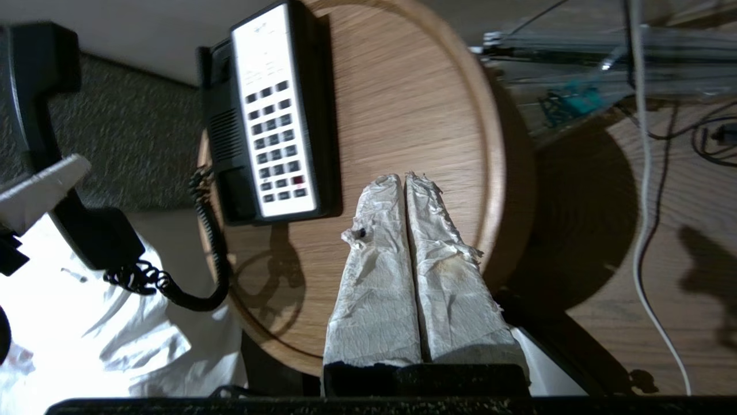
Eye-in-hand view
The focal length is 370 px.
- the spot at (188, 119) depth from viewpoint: 0.787 metres
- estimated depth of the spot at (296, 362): 0.409 metres
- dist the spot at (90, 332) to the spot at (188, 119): 0.445 metres
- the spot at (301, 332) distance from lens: 0.412 metres
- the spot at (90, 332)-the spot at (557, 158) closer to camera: the spot at (90, 332)
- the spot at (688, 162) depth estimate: 0.675 metres
